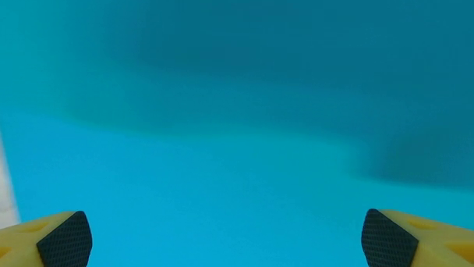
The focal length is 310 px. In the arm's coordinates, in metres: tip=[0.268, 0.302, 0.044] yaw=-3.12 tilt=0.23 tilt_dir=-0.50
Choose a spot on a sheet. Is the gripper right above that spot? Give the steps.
Sheet: pixel (224, 118)
Going straight down, the gripper lands at: (239, 178)
Error right in the picture: about -0.005 m
Error up in the picture: about 0.025 m
Picture right, in the arm's axes = (cos(yaw), sin(yaw)) = (cos(-3.12), sin(-3.12)) = (-1.000, -0.022)
Picture up, in the arm's axes = (-sin(yaw), cos(yaw)) = (0.022, -1.000)
Move = error right * picture right + error up * picture up = -0.005 * (-1.000, -0.022) + 0.025 * (0.022, -1.000) = (0.006, -0.025) m
Goal = tip + move = (0.268, 0.302) + (0.006, -0.025) = (0.274, 0.277) m
Distance to move = sqrt(0.006^2 + (-0.025)^2) = 0.026 m
Lined up (within 0.02 m)? 0.026 >= 0.02, so no
